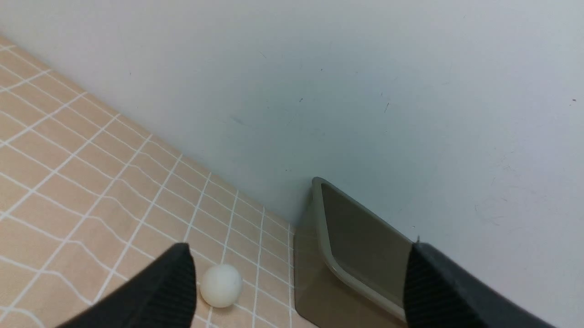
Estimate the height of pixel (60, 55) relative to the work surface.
1.6 centimeters.
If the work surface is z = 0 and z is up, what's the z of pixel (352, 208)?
8.2 centimeters.
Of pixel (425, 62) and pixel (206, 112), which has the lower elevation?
Pixel (206, 112).
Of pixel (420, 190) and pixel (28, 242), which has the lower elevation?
Pixel (28, 242).
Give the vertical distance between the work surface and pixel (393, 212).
11.0 centimeters.
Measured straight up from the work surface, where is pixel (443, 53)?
32.7 centimeters.
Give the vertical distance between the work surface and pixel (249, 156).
5.0 centimeters.
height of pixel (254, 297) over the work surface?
0.0 centimeters.
